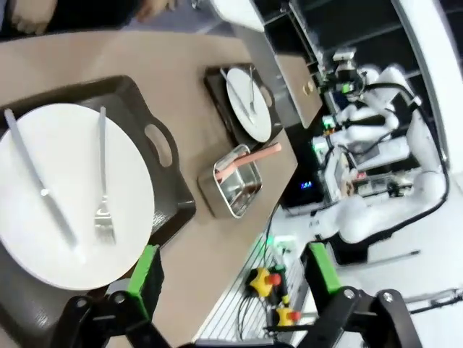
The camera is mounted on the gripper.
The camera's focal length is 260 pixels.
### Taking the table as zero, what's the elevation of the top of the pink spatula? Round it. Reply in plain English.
The top of the pink spatula is 17 cm above the table.

